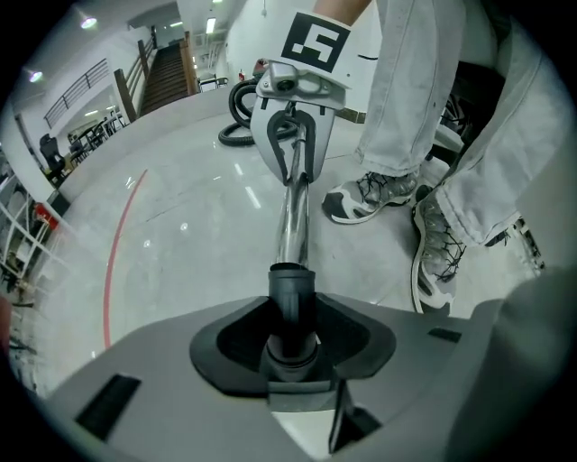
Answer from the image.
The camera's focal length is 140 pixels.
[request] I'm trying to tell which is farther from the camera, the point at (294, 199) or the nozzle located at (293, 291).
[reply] The point at (294, 199).
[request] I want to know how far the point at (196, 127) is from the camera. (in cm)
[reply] 87.3 cm.
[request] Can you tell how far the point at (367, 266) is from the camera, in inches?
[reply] 8.9 in.
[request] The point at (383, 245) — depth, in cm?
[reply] 24.9 cm.
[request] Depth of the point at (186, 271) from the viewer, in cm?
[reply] 21.2 cm.
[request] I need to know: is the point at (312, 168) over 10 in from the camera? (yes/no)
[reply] No.
